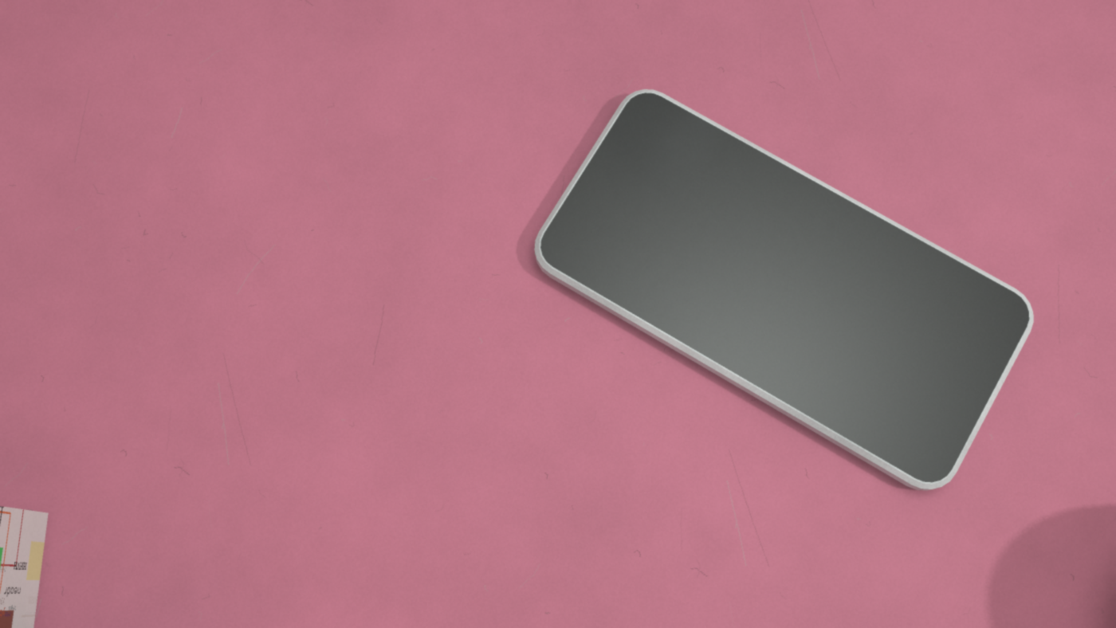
Estimate the true distance between the phone located at 786,288 and the point at 968,264. (in cm) Don't use digits. Six centimetres
Please report the distance between the lens and the point at 601,139. (in cm) Don't use digits. Thirty-nine centimetres
The point at 299,611 is how far from the point at 601,139 in cm? Don't use digits. Eighteen centimetres
Need depth of the phone located at 786,288 from the camera. (in cm) Don't use digits. Thirty-eight centimetres
The point at 890,396 from the point at 21,624, distance in cm? Don't use digits. Twenty-eight centimetres
Estimate how far from the lens the point at 968,264 is. (in cm) Don't use digits. Thirty-eight centimetres
Guess how far the point at 299,611 is from the lens. (in cm) Don't use digits. Thirty-six centimetres
